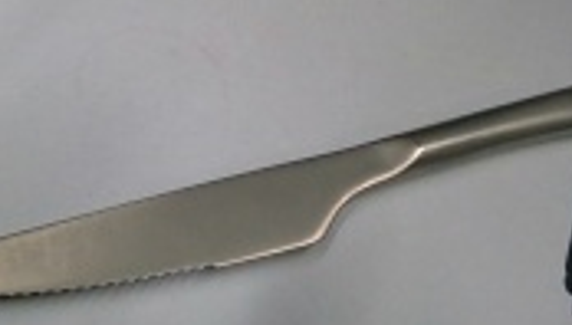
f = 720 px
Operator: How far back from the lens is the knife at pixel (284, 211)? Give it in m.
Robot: 0.172 m
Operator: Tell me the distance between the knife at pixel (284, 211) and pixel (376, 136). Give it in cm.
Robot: 3.8 cm
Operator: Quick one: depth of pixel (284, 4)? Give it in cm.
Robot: 21.7 cm
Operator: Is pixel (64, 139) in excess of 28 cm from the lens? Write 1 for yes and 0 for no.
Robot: 0
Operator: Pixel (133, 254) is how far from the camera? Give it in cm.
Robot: 15.4 cm
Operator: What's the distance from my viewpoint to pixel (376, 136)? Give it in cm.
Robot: 19.6 cm
